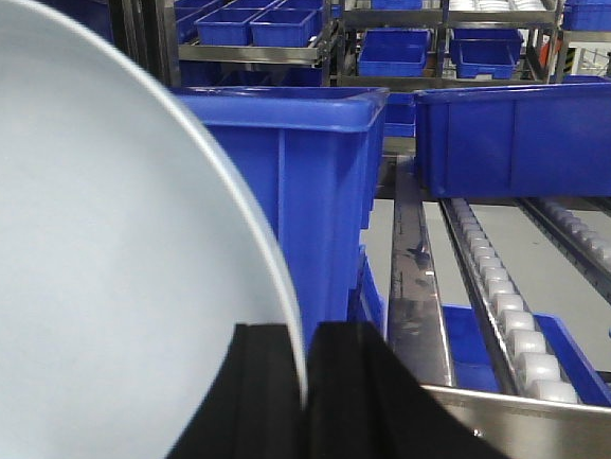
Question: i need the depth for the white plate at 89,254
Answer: 6.0 inches

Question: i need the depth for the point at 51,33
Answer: 4.8 inches

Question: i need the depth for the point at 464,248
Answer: 25.4 inches

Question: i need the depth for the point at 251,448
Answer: 3.0 inches

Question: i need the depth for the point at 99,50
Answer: 4.6 inches

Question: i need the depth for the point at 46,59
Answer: 5.1 inches

